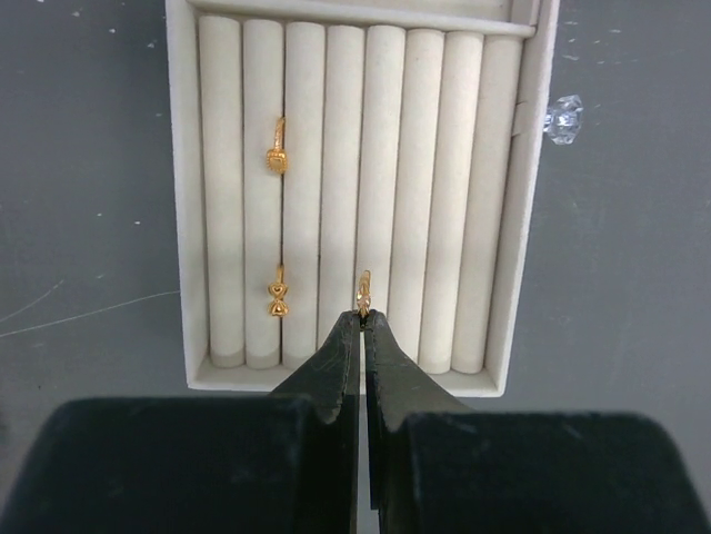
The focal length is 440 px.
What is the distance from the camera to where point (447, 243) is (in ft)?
0.60

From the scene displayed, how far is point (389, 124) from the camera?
6.71 inches

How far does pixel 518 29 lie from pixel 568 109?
0.04 meters

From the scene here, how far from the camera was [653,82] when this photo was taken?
18.2cm

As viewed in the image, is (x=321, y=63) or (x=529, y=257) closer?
(x=321, y=63)

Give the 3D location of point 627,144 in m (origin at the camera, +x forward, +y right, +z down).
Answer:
(0.188, 0.117, -0.054)

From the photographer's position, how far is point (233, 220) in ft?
0.58

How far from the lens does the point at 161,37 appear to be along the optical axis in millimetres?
172

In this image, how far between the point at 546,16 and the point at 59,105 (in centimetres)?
19.2

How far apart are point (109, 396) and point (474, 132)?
0.680 ft

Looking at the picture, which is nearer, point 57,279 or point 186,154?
point 186,154

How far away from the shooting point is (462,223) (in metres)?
0.18

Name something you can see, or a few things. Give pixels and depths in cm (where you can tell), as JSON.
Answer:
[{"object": "tray", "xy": [522, 223], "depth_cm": 16.6}, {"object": "rings", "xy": [276, 156]}]

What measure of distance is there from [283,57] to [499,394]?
6.32 inches

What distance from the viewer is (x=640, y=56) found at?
18.0cm

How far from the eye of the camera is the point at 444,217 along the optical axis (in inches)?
7.10

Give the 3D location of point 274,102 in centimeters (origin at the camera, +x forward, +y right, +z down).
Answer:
(16.7, -3.3, -6.4)

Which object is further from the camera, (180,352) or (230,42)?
(180,352)
